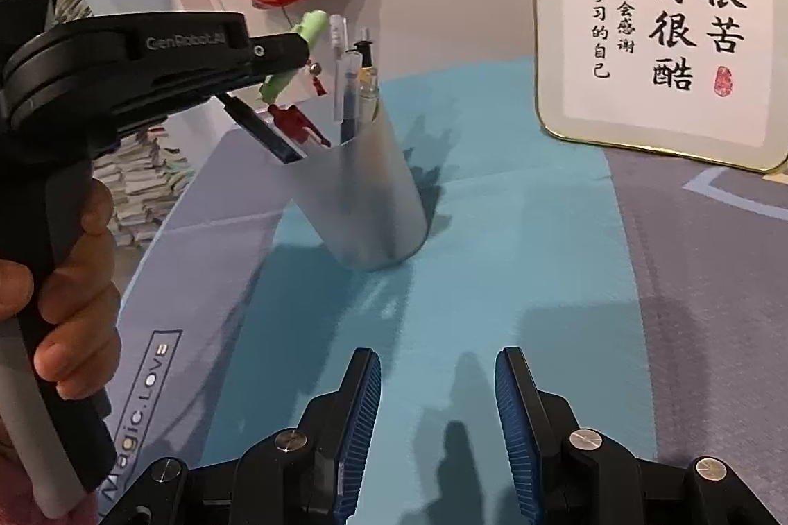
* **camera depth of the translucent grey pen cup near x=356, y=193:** 22.4 centimetres
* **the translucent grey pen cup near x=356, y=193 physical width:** 6.6 centimetres
